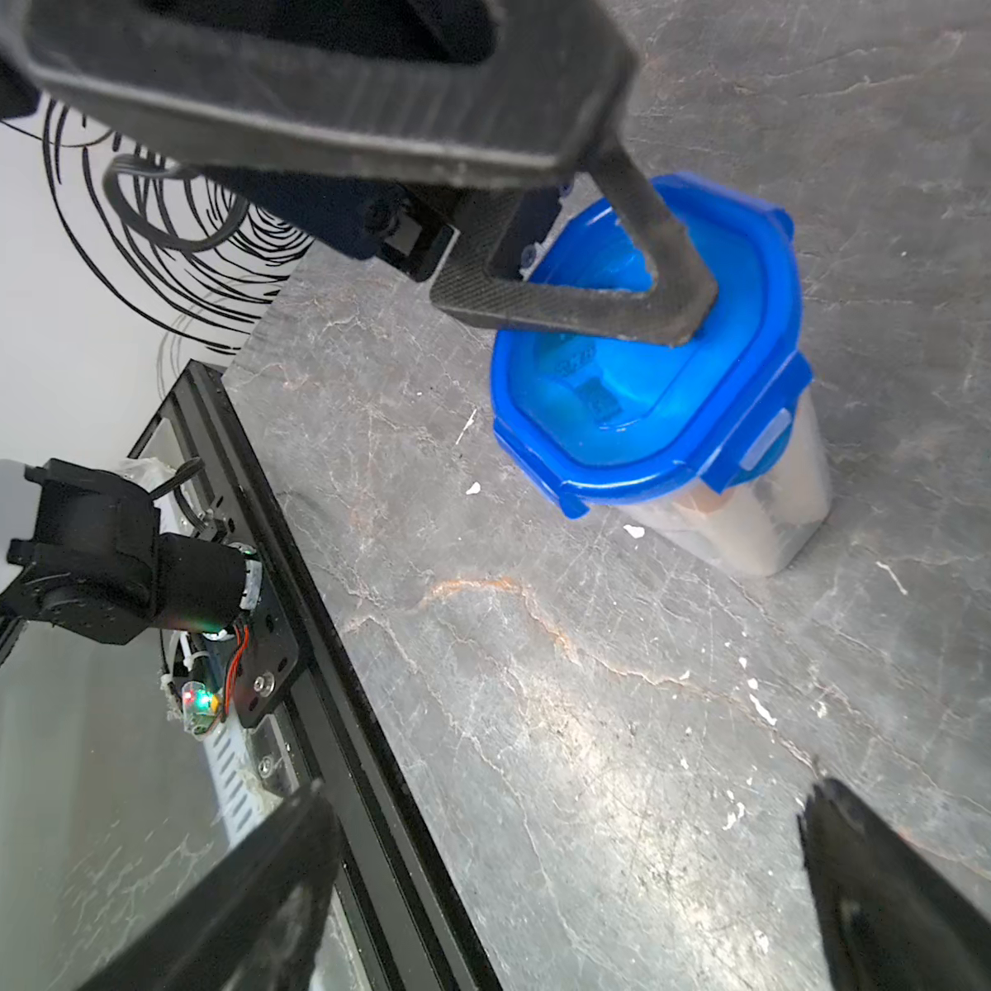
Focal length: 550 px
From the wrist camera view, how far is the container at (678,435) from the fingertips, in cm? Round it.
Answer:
8
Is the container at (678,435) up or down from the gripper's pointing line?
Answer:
up
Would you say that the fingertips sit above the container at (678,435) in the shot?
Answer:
no
